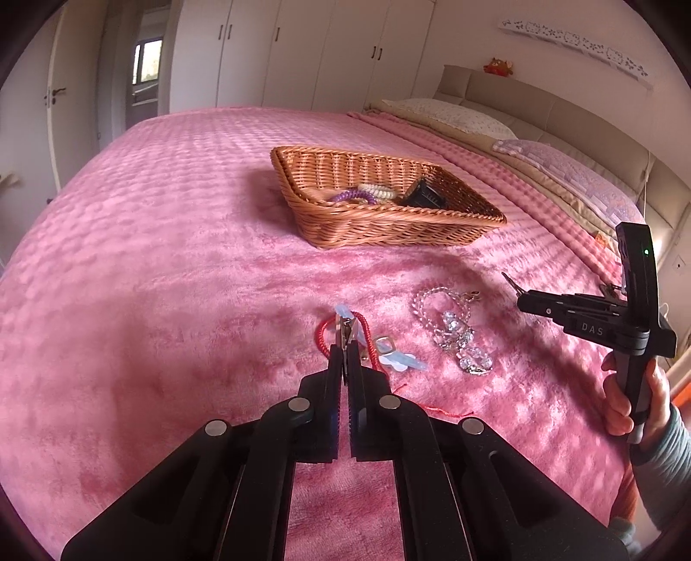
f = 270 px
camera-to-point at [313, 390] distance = 0.088 m
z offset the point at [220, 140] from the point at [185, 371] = 0.368 m
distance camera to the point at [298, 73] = 1.534 m
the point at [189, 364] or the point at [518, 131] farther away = The point at [518, 131]
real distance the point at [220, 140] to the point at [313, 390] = 0.629 m
